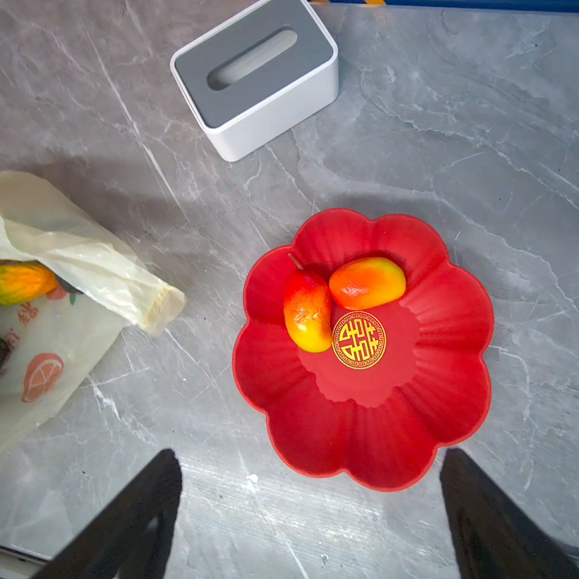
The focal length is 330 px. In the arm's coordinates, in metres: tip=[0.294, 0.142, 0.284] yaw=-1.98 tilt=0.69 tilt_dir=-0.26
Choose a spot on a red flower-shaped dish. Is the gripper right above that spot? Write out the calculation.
Red flower-shaped dish: at (365, 441)
Going straight down, the gripper lands at: (343, 385)
Error right in the image ≈ 0.022 m
Error up in the image ≈ -0.047 m
Image right, in the arm's axes = (cos(yaw), sin(yaw)) = (cos(-1.98), sin(-1.98)) = (-0.398, -0.917)
Image up, in the arm's axes = (-sin(yaw), cos(yaw)) = (0.917, -0.398)
Move = error right · image right + error up · image up = 0.022 · (-0.398, -0.917) + (-0.047) · (0.917, -0.398) = (-0.052, -0.001) m
Target = tip + move = (0.294, 0.142) + (-0.052, -0.001) = (0.242, 0.141) m
Distance to move = √((-0.052)² + (-0.001)²) = 0.052 m
Lined up (within 0.02 m)? 0.052 ≥ 0.02, so no
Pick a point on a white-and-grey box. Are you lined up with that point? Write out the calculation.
White-and-grey box: at (255, 75)
Going straight down, the gripper lands at: (343, 385)
Error right in the image ≈ -0.090 m
Error up in the image ≈ 0.330 m
Image right, in the arm's axes = (cos(yaw), sin(yaw)) = (cos(-1.98), sin(-1.98)) = (-0.398, -0.917)
Image up, in the arm's axes = (-sin(yaw), cos(yaw)) = (0.917, -0.398)
Move = error right · image right + error up · image up = -0.090 · (-0.398, -0.917) + 0.330 · (0.917, -0.398) = (0.338, -0.049) m
Target = tip + move = (0.294, 0.142) + (0.338, -0.049) = (0.632, 0.093) m
Distance to move = √(0.338² + (-0.049)²) = 0.342 m
Lined up (within 0.02 m)? 0.342 ≥ 0.02, so no
